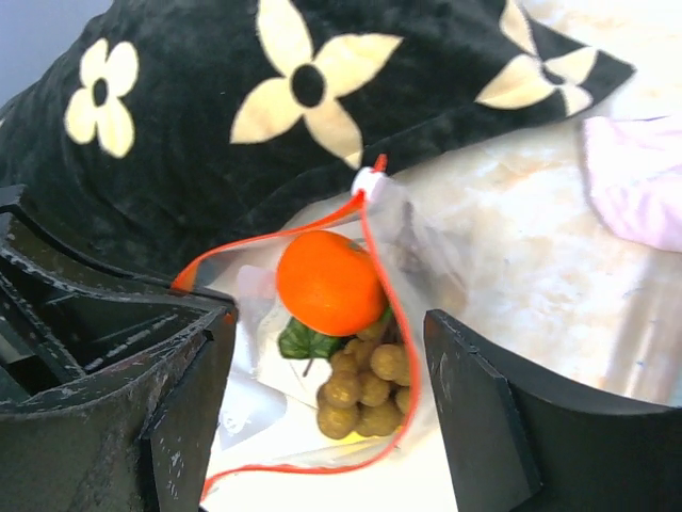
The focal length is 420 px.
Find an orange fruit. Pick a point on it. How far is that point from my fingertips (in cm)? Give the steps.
Where the fingertips would meet: at (330, 316), depth ≈ 14.9 cm
Orange fruit: at (330, 282), depth ≈ 25.5 cm
Forward = object depth − fingertip depth = 25.5 − 14.9 = 10.6 cm
Right of the fingertips ≈ -0.2 cm
Down from the fingertips ≈ -0.6 cm
Distance = √(forward² + right² + down²) = √(10.6² + (-0.2)² + (-0.6)²) = 10.6 cm
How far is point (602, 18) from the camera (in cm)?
40.8
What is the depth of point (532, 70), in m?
0.35
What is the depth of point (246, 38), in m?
0.35
